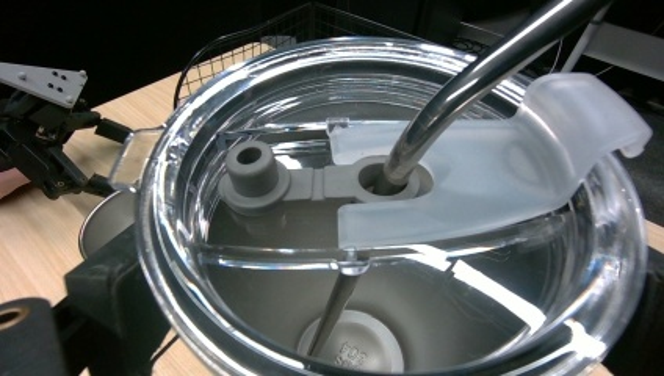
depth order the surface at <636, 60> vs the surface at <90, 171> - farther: surface at <636, 60>
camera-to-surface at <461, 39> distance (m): 2.0
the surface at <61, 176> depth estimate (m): 0.3
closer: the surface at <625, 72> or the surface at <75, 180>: surface at <75, 180>
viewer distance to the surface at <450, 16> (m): 1.7
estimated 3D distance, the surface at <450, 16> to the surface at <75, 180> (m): 1.8
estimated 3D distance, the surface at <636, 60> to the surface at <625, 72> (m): 0.3
